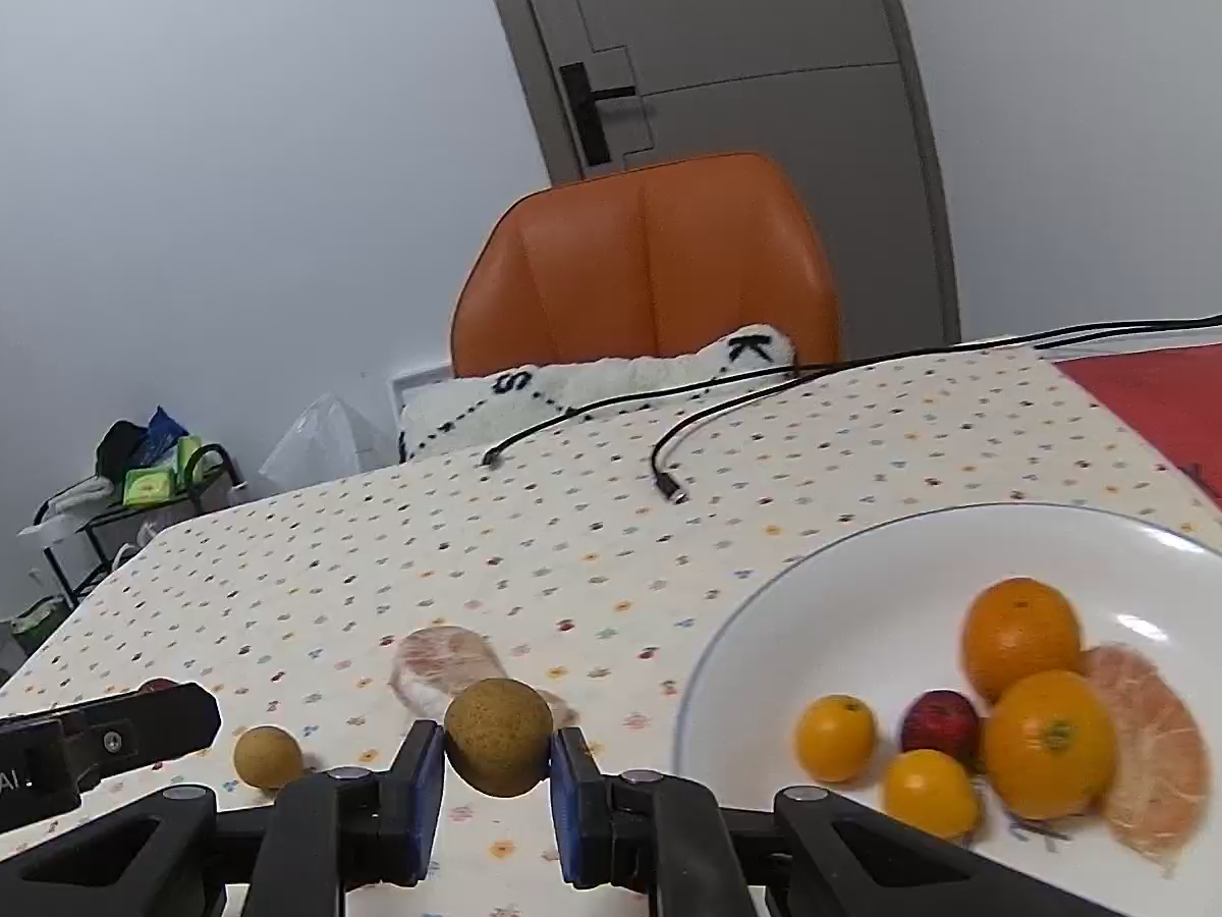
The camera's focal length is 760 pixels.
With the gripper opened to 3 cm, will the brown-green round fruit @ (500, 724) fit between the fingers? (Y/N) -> Y
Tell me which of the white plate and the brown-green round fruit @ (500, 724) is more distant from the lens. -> white plate
